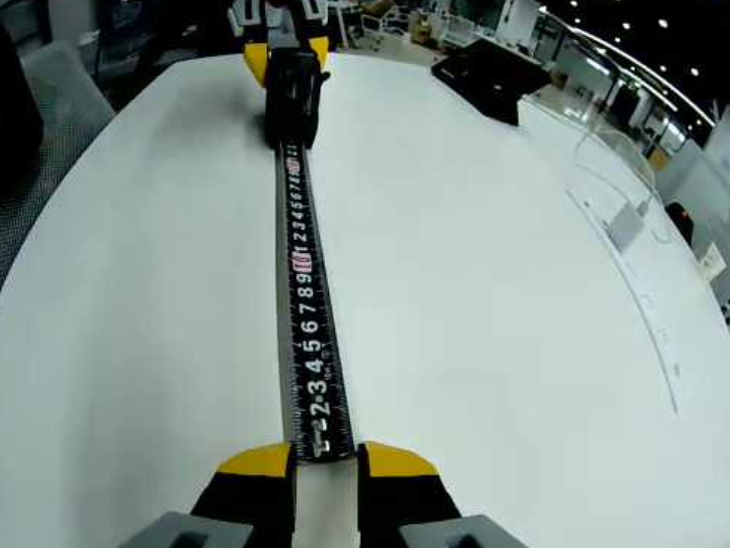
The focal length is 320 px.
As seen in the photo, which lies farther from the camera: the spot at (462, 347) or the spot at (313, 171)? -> the spot at (313, 171)
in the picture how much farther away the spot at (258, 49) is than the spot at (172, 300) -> about 3.3 inches
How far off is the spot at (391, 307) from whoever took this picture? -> about 7.0 inches
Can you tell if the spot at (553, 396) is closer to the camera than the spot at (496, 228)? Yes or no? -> yes
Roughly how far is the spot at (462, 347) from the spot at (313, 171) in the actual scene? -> about 6.8 inches
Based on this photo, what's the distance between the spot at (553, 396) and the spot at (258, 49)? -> about 14.6 inches
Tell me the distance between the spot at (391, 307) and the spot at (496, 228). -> about 5.3 inches
